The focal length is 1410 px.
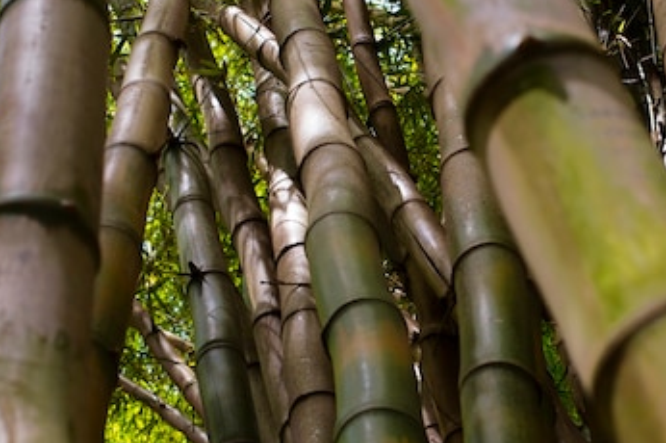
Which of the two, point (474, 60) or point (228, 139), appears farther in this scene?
point (228, 139)

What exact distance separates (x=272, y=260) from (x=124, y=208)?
0.98 m

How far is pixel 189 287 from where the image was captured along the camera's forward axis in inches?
94.9

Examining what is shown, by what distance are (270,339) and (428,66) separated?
0.54 m

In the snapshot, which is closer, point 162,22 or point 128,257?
point 128,257

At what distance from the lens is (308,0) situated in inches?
95.5

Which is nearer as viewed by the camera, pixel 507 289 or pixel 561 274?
pixel 561 274

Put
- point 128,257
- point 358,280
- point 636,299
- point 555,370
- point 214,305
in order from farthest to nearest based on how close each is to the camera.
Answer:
point 555,370 → point 214,305 → point 358,280 → point 128,257 → point 636,299

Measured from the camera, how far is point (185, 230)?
257cm

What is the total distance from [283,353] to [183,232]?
453mm

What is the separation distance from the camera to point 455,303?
2.06 metres

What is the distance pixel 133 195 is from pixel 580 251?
36.1 inches

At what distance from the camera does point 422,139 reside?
3.44 m

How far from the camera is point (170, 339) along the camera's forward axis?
364 centimetres

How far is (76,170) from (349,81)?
8.97 ft

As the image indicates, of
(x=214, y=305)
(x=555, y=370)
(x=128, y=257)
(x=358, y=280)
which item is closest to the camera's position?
(x=128, y=257)

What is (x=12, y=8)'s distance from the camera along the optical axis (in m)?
1.10

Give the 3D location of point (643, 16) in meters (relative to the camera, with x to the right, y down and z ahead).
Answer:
(0.73, -0.48, 3.28)

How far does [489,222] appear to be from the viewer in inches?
76.5

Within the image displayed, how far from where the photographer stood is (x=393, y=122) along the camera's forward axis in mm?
2544

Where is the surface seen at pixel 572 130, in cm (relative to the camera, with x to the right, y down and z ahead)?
(14, -5, 80)

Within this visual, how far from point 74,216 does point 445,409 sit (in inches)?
48.0

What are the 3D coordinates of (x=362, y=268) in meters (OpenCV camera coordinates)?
(0.04, 0.06, 1.80)
